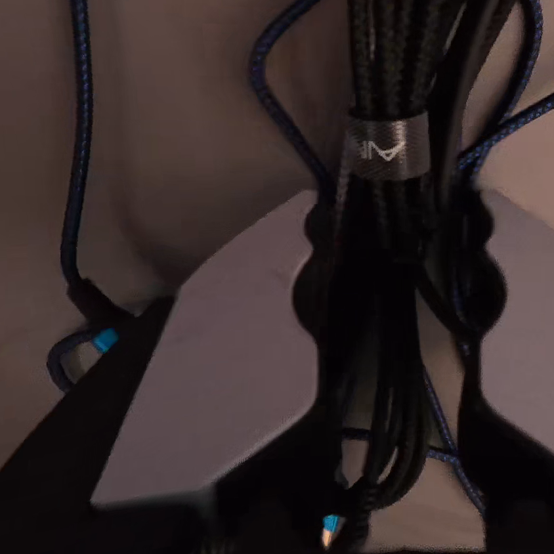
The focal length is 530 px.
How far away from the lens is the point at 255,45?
0.440ft

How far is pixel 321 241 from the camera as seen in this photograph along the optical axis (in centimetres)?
12.6

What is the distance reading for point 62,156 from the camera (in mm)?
158

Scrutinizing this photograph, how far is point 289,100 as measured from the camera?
0.452 feet

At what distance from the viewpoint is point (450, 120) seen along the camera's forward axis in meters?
0.11

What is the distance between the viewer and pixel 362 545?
6.79 inches

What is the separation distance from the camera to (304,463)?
0.248 ft
